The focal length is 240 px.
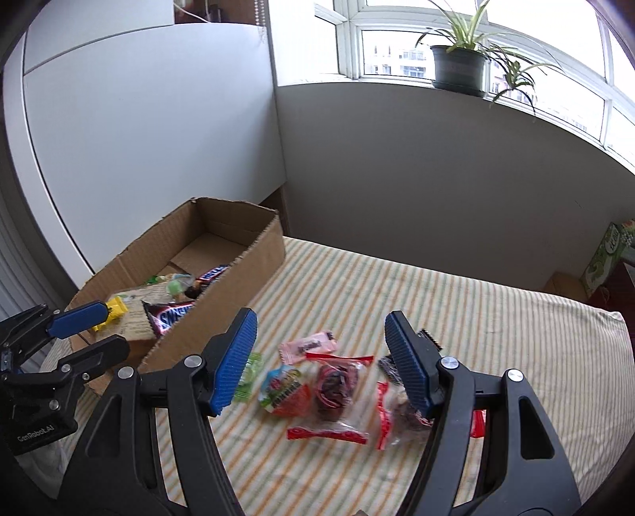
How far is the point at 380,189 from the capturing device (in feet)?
2.121

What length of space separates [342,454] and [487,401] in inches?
4.96

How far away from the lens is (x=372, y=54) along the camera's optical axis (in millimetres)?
966

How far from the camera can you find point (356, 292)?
24.5 cm

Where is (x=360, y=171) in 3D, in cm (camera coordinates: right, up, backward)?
(11.6, 21.6, -64.0)

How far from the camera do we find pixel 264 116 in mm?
583

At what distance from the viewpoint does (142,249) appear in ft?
0.841

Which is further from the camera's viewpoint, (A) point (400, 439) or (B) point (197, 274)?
(B) point (197, 274)

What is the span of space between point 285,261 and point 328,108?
47.6cm

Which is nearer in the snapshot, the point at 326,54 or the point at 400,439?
the point at 400,439

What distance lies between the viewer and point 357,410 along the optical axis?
0.156m

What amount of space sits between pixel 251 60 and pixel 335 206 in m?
0.498

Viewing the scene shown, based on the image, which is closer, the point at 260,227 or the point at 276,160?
the point at 260,227

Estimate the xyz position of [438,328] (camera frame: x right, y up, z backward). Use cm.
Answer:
(11.3, -7.3, -20.2)

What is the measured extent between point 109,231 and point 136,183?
0.094 metres

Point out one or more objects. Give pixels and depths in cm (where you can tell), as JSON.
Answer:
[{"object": "green carton", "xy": [607, 258]}, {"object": "jelly cup", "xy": [284, 390], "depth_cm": 15.8}, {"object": "striped cloth", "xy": [476, 317], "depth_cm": 20.2}, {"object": "white cabinet", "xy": [139, 139], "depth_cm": 29.9}, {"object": "green wrapper", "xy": [248, 375]}, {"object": "pink packet", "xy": [307, 346], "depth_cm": 19.9}]

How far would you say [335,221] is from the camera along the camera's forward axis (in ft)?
2.561

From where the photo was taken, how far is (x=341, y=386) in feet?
0.469
